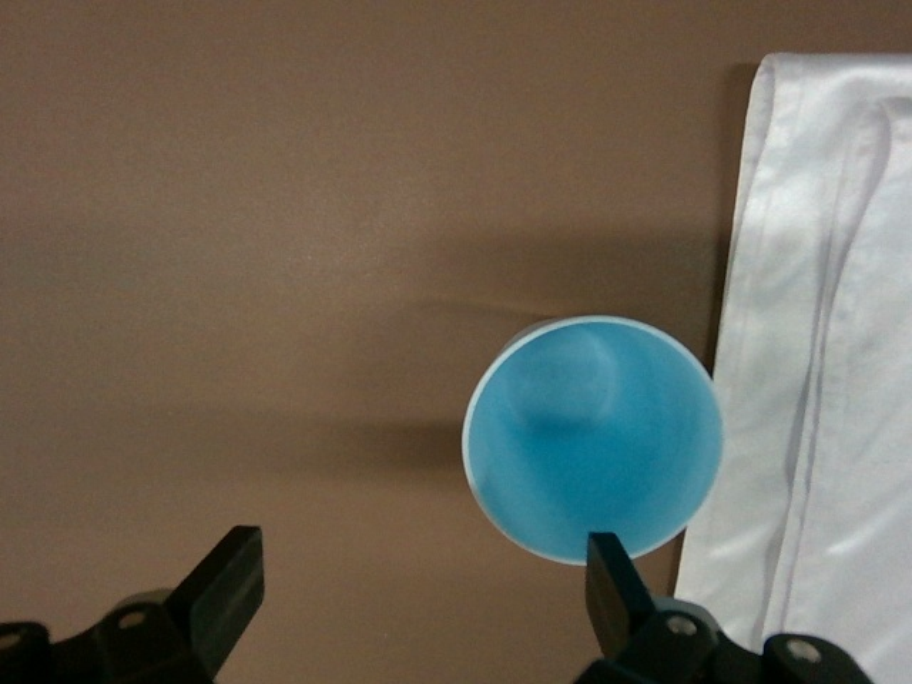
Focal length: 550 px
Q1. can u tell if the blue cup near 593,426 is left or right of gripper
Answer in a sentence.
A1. Compared with the jaws, the blue cup near 593,426 is off to the right.

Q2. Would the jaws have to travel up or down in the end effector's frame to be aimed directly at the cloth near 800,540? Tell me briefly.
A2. Go down.

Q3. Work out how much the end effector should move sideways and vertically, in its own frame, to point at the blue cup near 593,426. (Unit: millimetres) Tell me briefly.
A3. Go 68 millimetres to the right and 21 millimetres up.

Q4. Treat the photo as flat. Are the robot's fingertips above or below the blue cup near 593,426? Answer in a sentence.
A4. In the photo, the robot's fingertips are below the blue cup near 593,426.

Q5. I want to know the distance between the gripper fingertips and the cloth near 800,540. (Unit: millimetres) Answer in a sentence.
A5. Distance from the claw tips to the cloth near 800,540 is estimated at 185 millimetres.

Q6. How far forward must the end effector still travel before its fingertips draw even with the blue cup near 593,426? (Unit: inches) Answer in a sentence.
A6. Counting only the direction the gripper points, the blue cup near 593,426 is ahead of the jaw tips by 3 inches.

